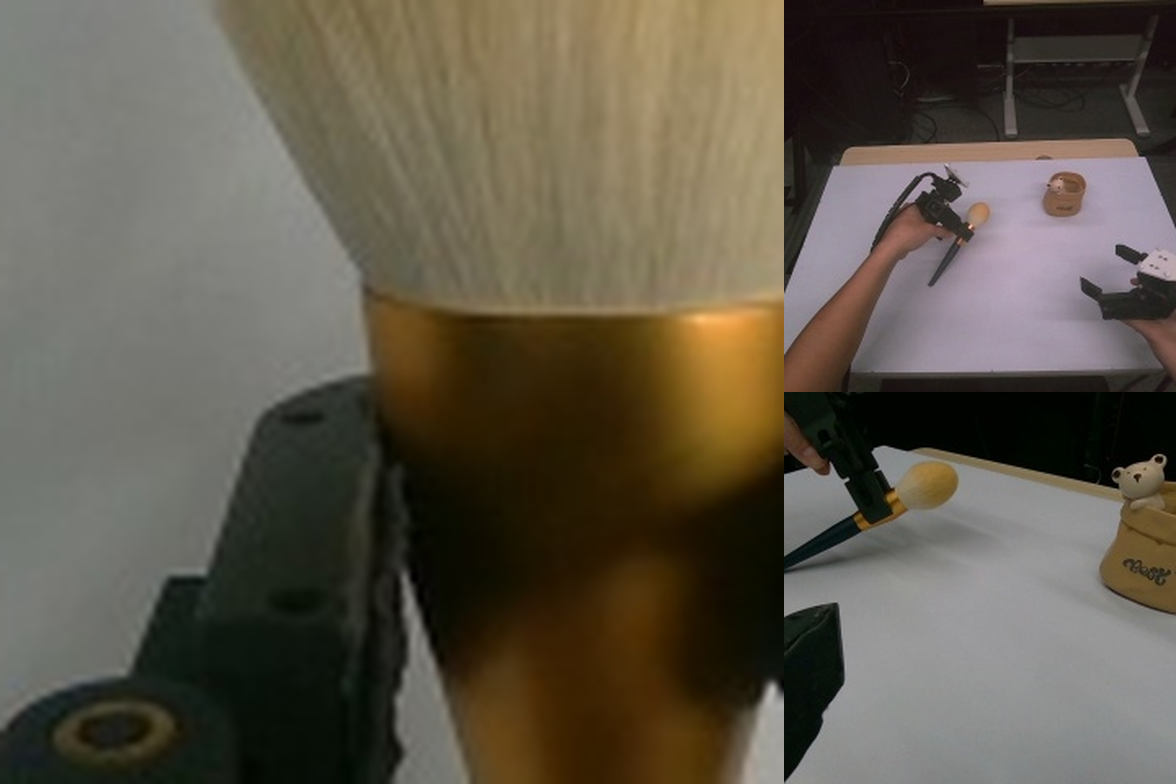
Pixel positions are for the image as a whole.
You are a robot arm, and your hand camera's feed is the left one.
pixel (110,237) rearward offset from pixel (646,625) (m): 0.065
more distant: pixel (224,479) or pixel (525,89): pixel (224,479)
pixel (224,479) to pixel (525,89) dist (m): 0.085
camera range to pixel (103,304) (m): 0.146
pixel (458,506) camera distance (m): 0.082
pixel (766,365) distance from viewpoint (m): 0.078
